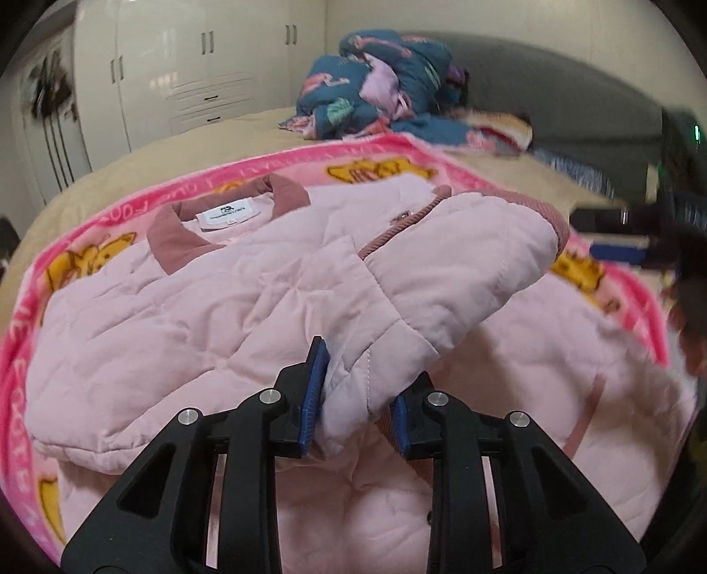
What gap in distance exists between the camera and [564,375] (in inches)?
6.62

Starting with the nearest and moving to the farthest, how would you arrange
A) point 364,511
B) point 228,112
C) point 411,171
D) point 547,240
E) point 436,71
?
point 547,240 < point 364,511 < point 411,171 < point 436,71 < point 228,112

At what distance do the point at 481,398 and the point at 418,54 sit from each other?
1.118 metres

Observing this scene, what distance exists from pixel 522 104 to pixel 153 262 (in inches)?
60.68

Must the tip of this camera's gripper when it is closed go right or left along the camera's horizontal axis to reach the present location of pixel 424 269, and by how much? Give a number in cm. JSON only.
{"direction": "right", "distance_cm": 2.7}

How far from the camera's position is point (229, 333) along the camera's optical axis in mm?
176

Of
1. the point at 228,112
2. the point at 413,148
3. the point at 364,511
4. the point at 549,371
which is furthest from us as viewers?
the point at 228,112

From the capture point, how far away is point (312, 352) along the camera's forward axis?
103 mm

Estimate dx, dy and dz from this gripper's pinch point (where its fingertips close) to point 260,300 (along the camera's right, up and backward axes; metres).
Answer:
(-0.069, 0.020, -0.063)

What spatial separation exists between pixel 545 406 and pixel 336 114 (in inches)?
33.06

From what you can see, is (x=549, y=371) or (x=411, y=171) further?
(x=411, y=171)

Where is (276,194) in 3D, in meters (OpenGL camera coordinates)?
(-0.108, 0.122, -0.361)

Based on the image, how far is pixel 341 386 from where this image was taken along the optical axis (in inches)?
3.56

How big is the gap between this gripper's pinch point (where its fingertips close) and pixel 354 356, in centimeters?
3.6

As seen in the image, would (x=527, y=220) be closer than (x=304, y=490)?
Yes

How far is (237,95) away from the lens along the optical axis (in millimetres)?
1853

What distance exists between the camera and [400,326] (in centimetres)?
9.0

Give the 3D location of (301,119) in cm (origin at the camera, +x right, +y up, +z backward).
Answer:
(-19.2, 60.2, -87.4)

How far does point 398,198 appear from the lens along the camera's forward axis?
32.2 centimetres

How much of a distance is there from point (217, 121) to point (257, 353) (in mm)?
2539

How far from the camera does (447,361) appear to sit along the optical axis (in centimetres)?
19.0

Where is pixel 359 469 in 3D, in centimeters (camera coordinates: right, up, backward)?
(0.4, -11.1, -13.3)

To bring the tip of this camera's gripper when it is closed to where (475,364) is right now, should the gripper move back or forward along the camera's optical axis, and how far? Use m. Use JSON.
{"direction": "forward", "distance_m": 0.056}

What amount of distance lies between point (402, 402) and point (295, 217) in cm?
23.7

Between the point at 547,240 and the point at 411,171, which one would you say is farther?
the point at 411,171

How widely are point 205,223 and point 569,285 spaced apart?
474 mm

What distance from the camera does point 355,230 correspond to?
0.268 metres
